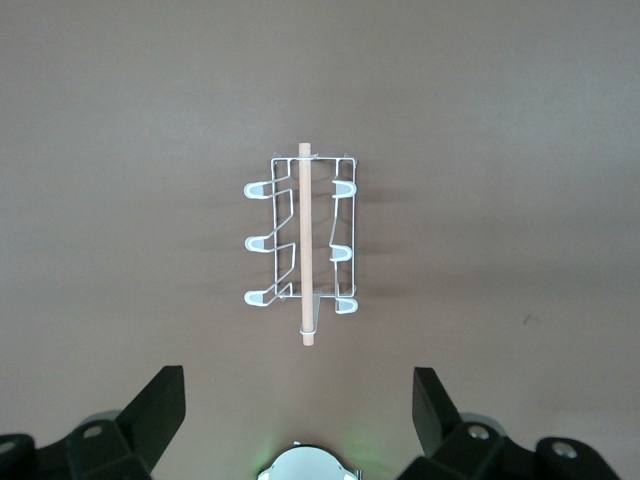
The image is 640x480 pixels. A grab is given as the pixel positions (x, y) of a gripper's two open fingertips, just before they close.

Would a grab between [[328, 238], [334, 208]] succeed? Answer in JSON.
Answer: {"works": false, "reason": "misses"}

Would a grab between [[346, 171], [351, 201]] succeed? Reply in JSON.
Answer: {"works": true}

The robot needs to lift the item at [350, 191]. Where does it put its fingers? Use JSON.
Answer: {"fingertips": [[342, 170], [345, 202]]}

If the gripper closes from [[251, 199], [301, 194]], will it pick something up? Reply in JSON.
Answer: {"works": false, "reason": "blocked"}

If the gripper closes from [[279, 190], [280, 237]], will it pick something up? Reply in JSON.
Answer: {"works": false, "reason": "slips"}

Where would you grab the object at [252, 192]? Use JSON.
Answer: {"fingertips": [[257, 174], [261, 205]]}

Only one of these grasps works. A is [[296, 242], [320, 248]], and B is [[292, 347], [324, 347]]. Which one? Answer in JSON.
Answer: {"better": "A", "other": "misses"}

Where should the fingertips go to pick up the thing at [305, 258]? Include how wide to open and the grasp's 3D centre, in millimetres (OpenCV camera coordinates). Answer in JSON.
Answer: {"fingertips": [[295, 245], [321, 245]], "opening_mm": 33, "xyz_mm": [-19, 1, 494]}

